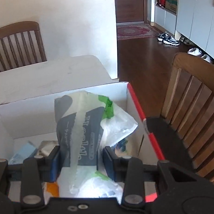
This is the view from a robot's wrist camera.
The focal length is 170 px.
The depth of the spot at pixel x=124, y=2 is 2535 mm.
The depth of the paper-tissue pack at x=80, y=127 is 117 mm.
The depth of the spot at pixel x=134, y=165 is 91 mm.
